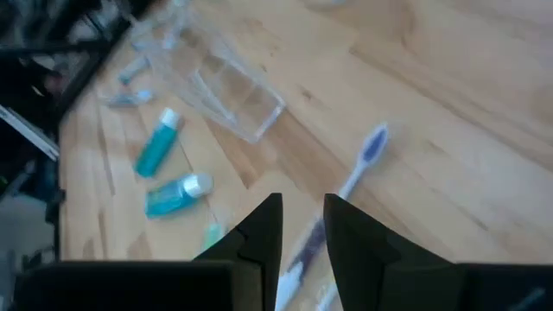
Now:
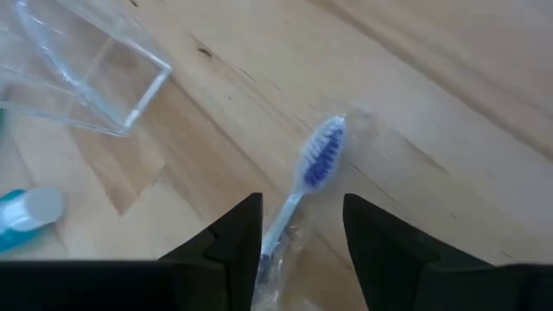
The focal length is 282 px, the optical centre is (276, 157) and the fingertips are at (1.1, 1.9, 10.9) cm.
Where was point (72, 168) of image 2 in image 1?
[218, 161]
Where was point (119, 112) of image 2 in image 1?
[251, 129]
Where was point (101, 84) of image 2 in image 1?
[241, 114]
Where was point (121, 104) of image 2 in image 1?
[253, 124]
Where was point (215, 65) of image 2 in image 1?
[312, 102]
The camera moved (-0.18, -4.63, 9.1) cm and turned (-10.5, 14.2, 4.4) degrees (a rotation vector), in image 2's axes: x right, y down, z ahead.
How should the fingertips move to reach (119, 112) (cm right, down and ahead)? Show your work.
In image 1: (251, 129)
Lens distortion: small
Corrected for the turn = (251, 129) rotated by (10.5, -14.2, -4.4) degrees = (170, 77)
Disparity in x = 170 − 119 = 51 px
Pixels from centre = 170 − 276 = -106 px
Depth = (focal length × move right − pixels from centre × move ahead) ÷ disparity = (282 × (-0.18) − (-106) × 9.1) ÷ 51 = (-50.76 − (-964.6)) ÷ 51 = 913.84 ÷ 51 = 17.9 cm
Right of the camera = (x − centre x) × depth ÷ focal length = (119 − 276) × 17.9 ÷ 282 = -10.0 cm
Down from the camera = (y − centre y) × depth ÷ focal length = (112 − 157) × 17.9 ÷ 282 = -2.9 cm
Offset = (right, down, depth) − fingertips = (-10.0, -2.9, 17.9) − (1.1, 1.9, 10.9) = (-11.1, -4.8, 7.0) cm
Is that point where the fingertips would close? no
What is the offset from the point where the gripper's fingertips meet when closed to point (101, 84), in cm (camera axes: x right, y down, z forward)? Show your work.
In image 1: (241, 114)
Lens distortion: small
Corrected for the turn = (241, 114) rotated by (10.5, -14.2, -4.4) degrees = (157, 60)
Disparity in x = 157 − 101 = 56 px
Pixels from centre = 157 − 276 = -119 px
Depth = (focal length × move right − pixels from centre × move ahead) ÷ disparity = (282 × (-0.18) − (-119) × 9.1) ÷ 56 = (-50.76 − (-1082.9)) ÷ 56 = 1032.14 ÷ 56 = 18.4 cm
Right of the camera = (x − centre x) × depth ÷ focal length = (101 − 276) × 18.4 ÷ 282 = -11.4 cm
Down from the camera = (y − centre y) × depth ÷ focal length = (84 − 157) × 18.4 ÷ 282 = -4.8 cm
Offset = (right, down, depth) − fingertips = (-11.4, -4.8, 18.4) − (1.1, 1.9, 10.9) = (-12.5, -6.7, 7.5) cm
Is that point where the fingertips would close? no
